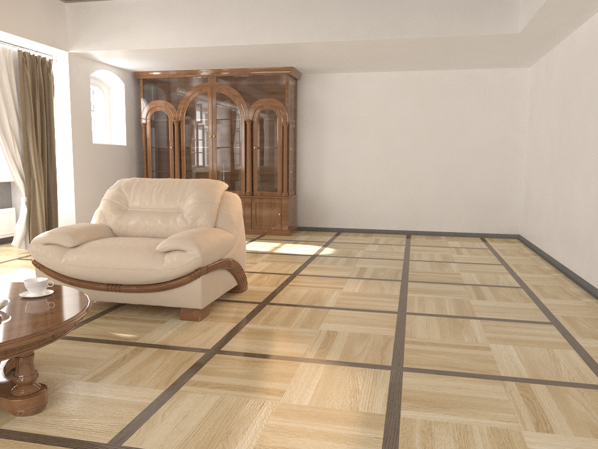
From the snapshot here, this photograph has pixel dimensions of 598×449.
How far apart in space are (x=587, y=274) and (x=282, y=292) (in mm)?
2562

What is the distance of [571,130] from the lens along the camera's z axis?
195 inches

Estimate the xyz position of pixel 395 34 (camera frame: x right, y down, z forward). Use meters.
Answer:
(0.98, -1.95, 5.31)

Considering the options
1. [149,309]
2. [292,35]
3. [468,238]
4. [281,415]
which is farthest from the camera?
[468,238]

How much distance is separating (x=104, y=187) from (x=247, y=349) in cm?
482

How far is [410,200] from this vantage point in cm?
743

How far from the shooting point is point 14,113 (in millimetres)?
5554

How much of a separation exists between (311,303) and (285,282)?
2.21ft

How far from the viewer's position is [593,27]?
4.42m

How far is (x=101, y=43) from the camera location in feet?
19.8

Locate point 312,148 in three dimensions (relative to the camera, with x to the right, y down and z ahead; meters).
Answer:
(0.19, -1.12, 7.65)

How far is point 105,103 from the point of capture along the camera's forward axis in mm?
7282

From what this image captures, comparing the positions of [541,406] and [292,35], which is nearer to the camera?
[541,406]

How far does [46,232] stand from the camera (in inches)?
141

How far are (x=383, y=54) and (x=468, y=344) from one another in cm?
413

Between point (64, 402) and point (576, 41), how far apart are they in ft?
16.9

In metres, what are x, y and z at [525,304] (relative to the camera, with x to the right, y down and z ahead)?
(1.69, 0.59, 3.86)

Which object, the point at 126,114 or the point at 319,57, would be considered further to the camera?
the point at 126,114

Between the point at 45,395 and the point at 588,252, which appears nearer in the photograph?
the point at 45,395

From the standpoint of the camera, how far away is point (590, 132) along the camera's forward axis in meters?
4.41

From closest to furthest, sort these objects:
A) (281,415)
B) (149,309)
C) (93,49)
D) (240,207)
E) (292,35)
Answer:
(281,415) → (149,309) → (240,207) → (292,35) → (93,49)

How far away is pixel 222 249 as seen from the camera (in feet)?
12.0

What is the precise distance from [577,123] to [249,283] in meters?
3.33
